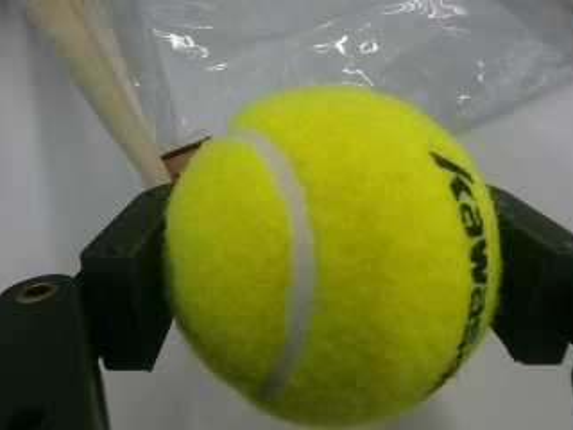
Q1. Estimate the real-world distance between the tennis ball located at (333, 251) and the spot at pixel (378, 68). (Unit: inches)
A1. Roughly 7.2 inches.

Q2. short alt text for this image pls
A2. Tennis ball between dark gripper jaws

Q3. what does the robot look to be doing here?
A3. It seems to be grasping or holding a tennis ball with its gripper.

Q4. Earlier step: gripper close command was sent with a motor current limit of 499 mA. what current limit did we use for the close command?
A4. The close command used a motor current limit of 499 mA.

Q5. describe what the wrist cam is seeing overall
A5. A bright yellow-green fuzzy ball with a pale curved seam and black lettering sits between two dark gripper jaws. Behind it there's a clear plastic bag or sheet on a whitish surface. A beige, tapered item runs along the upper left, with a small brownish piece near its end.

